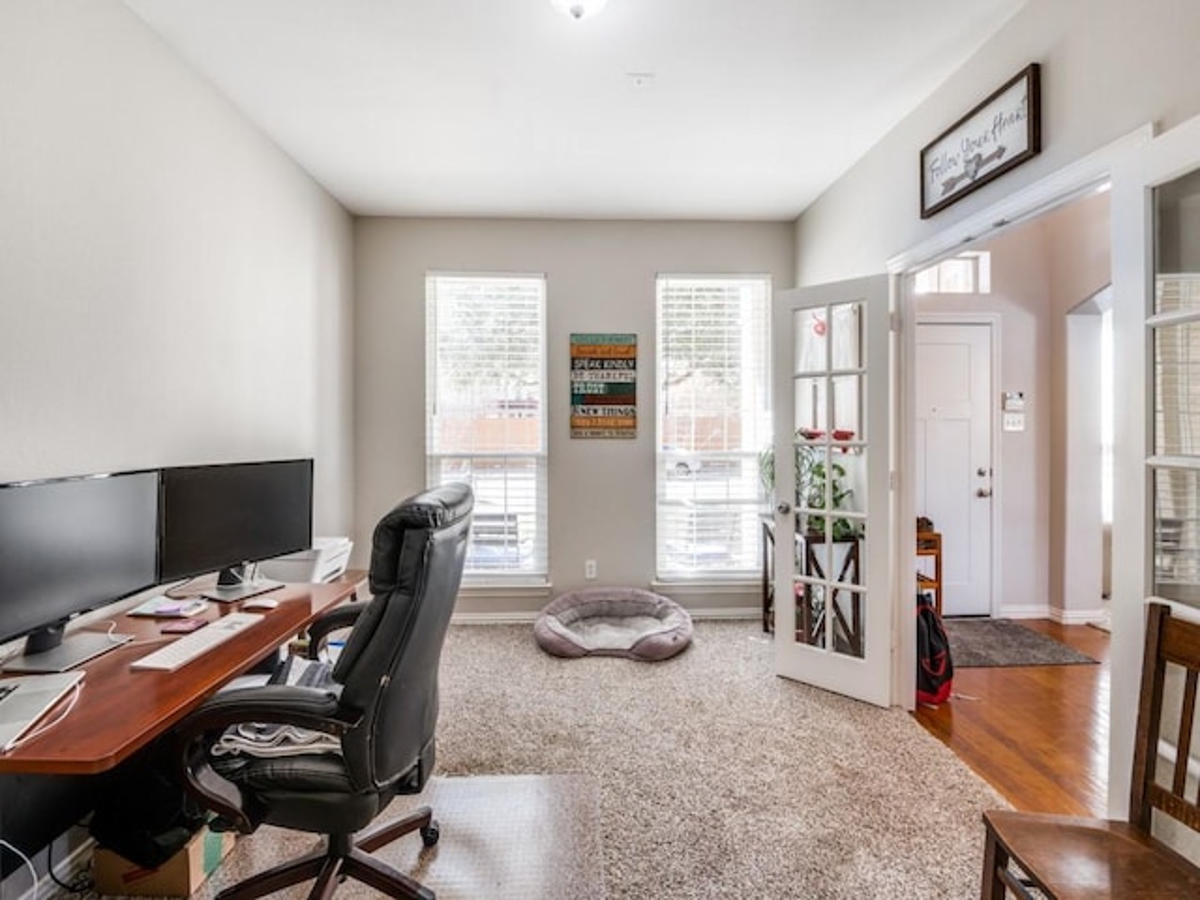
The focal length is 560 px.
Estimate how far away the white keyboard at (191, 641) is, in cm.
161.9
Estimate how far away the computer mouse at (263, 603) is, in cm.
205.2
